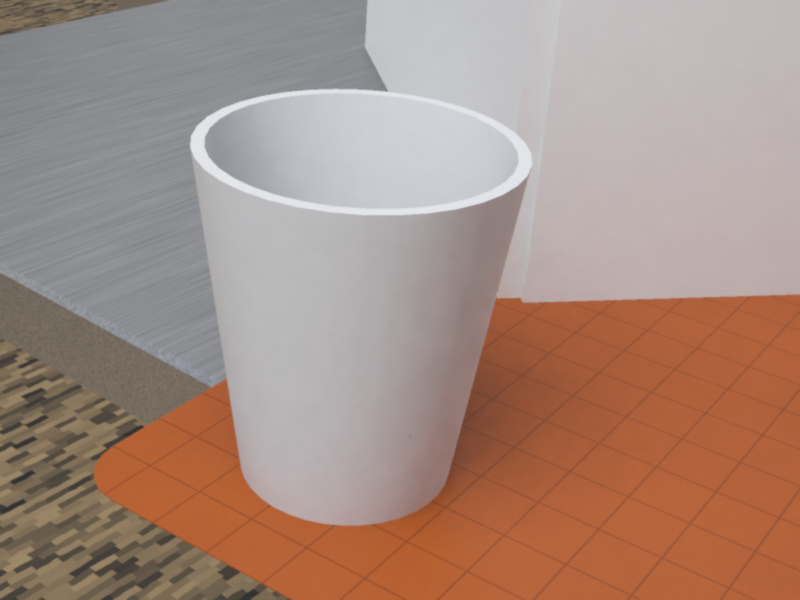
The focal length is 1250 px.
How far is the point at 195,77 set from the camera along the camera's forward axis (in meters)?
0.583

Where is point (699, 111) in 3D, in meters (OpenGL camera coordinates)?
(0.092, 0.058, -0.384)

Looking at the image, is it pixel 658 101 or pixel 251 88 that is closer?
pixel 658 101

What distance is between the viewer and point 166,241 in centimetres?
42.8

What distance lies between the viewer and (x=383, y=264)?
25.5 cm

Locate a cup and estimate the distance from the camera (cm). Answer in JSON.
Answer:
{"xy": [353, 287], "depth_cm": 25.8}

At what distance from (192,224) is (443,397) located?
183 millimetres

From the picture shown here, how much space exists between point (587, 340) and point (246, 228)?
158mm

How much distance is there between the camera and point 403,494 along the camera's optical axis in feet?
0.975

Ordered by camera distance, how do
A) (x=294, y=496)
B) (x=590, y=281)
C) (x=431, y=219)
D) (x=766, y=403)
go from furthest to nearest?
(x=590, y=281), (x=766, y=403), (x=294, y=496), (x=431, y=219)

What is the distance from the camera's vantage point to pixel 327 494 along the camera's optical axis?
0.959 ft

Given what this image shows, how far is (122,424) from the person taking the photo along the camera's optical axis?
73.83 inches

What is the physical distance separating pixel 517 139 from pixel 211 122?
0.071 m

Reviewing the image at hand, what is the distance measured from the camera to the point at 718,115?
1.264ft

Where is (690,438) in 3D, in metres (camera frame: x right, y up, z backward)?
(0.079, -0.038, -0.341)

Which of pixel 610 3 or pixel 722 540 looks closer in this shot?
pixel 722 540

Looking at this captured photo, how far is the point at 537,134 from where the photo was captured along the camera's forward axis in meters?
0.381

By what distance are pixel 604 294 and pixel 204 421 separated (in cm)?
14.5
